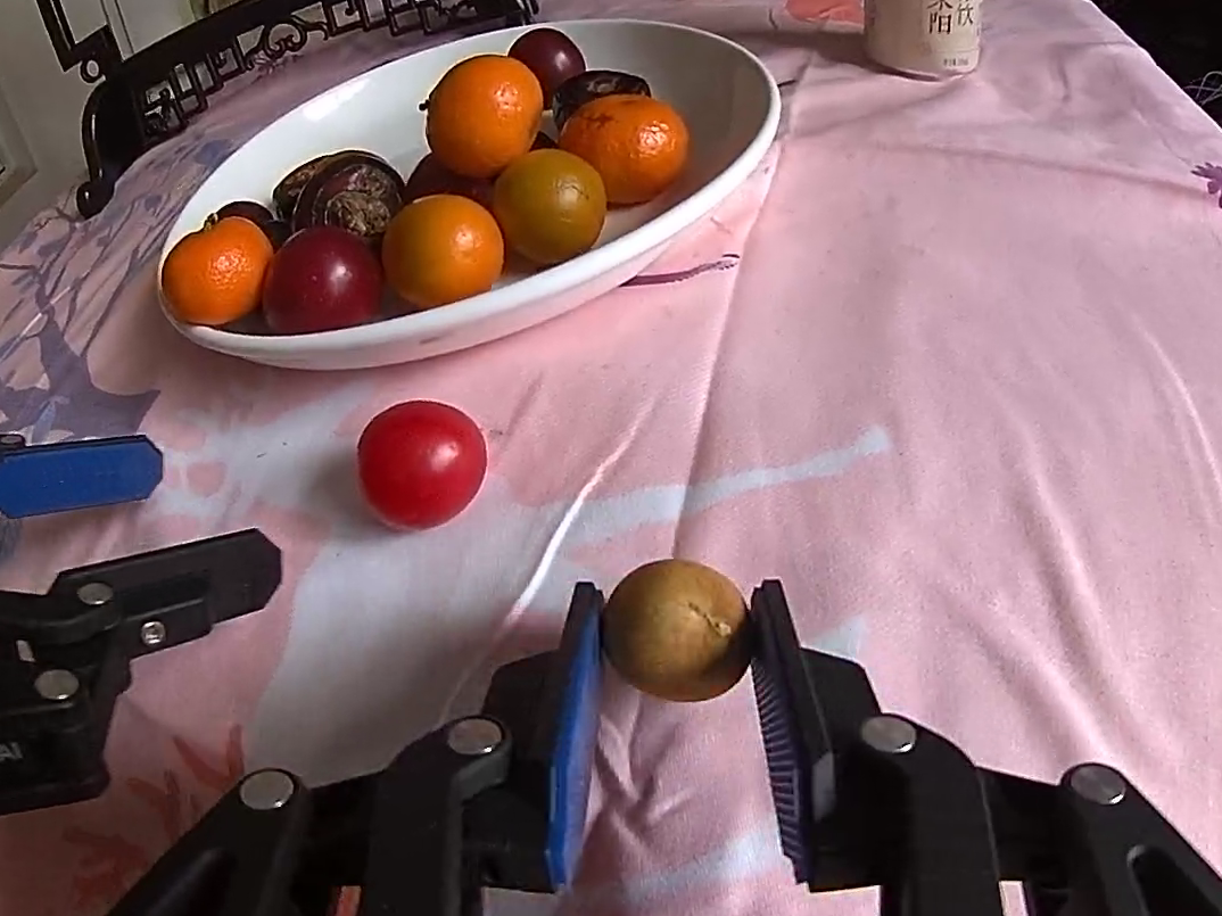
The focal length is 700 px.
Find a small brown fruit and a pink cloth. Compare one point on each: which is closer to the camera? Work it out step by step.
Small brown fruit: pixel (676, 632), depth ≈ 10.9 cm
Pink cloth: pixel (1034, 368), depth ≈ 17.7 cm
Depths: 10.9 < 17.7
Answer: small brown fruit
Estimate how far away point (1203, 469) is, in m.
0.145
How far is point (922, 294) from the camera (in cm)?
20.1
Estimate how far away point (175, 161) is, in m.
0.390
